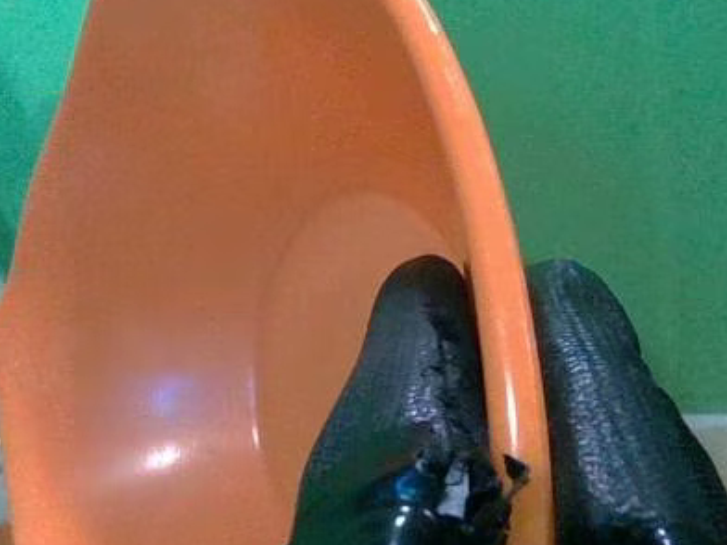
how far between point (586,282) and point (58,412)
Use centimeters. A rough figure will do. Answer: That's roughly 18 cm.
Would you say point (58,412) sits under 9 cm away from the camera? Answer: no
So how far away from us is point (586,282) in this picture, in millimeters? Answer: Close to 78 mm.
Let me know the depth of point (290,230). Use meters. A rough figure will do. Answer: The camera is 0.17 m from point (290,230).
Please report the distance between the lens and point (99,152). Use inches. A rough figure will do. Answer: Close to 8 in.
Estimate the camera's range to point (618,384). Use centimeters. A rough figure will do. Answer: Its depth is about 7 cm.
